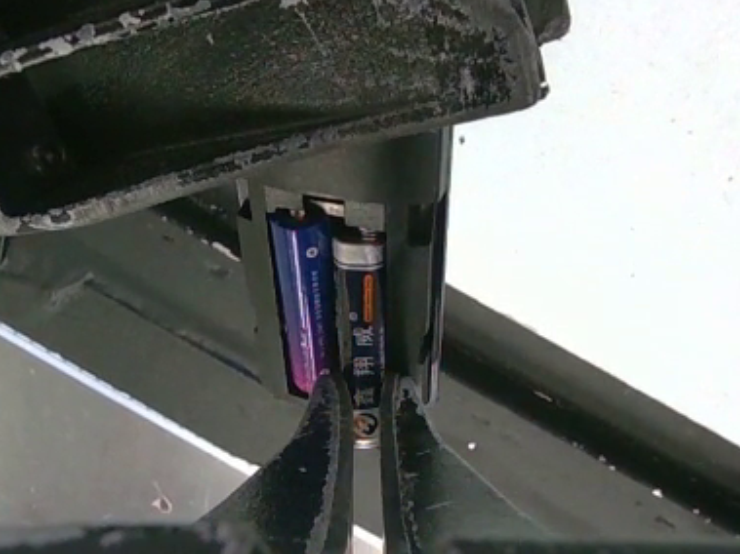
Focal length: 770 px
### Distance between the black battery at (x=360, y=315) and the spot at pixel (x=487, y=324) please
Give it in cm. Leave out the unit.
22.3

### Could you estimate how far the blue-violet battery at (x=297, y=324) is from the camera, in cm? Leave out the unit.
14.2

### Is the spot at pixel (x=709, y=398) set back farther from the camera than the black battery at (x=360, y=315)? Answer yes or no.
yes

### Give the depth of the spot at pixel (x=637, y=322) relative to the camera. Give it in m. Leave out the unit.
0.330

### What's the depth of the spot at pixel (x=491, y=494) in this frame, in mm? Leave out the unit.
87

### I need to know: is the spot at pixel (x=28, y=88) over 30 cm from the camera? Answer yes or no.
no

